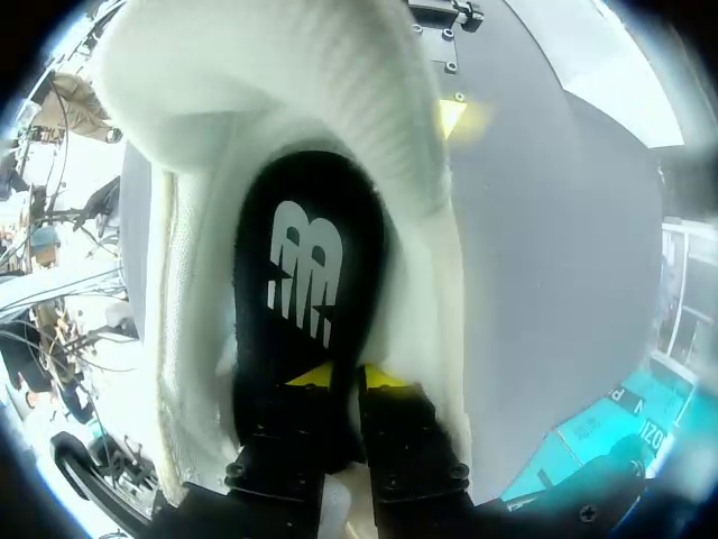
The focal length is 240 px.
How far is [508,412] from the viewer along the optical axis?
139 mm

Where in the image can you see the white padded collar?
(425, 226)

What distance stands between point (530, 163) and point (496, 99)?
0.156 ft

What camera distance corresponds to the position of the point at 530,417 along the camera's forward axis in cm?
14.1

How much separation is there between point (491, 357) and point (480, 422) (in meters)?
0.07

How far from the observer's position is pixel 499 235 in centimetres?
11.6

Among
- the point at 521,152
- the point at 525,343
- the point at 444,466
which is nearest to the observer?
the point at 444,466

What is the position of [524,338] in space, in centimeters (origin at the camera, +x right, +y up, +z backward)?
(12.0, -4.6, -12.7)

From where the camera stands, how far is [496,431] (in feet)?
0.47

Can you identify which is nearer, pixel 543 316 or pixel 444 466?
pixel 444 466

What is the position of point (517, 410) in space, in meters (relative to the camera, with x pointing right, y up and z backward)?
(0.142, -0.118, -0.139)

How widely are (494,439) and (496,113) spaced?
0.843ft

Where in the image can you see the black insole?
(303, 258)

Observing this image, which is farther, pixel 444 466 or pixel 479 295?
pixel 479 295

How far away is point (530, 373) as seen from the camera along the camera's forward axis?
0.433ft

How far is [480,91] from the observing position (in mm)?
101

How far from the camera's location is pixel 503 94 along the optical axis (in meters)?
0.10

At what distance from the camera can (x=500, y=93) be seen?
10.0 centimetres
